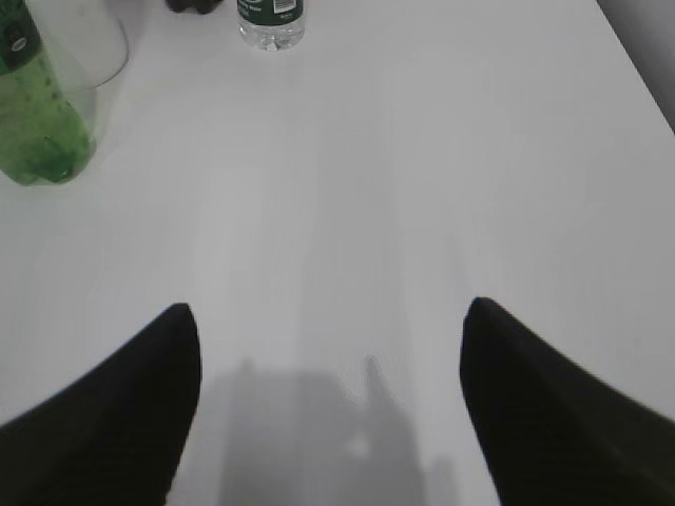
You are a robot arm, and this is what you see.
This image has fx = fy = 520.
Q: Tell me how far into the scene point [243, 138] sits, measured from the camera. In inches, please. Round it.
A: Estimated at 15 inches.
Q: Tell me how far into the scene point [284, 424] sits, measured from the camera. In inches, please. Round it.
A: Estimated at 10 inches.
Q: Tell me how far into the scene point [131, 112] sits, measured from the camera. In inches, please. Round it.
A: Estimated at 15 inches.
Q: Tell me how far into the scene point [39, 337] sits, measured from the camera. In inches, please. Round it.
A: Estimated at 11 inches.
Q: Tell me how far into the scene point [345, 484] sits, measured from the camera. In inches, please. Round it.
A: Estimated at 10 inches.
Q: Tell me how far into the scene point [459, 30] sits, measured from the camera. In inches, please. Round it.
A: Estimated at 18 inches.
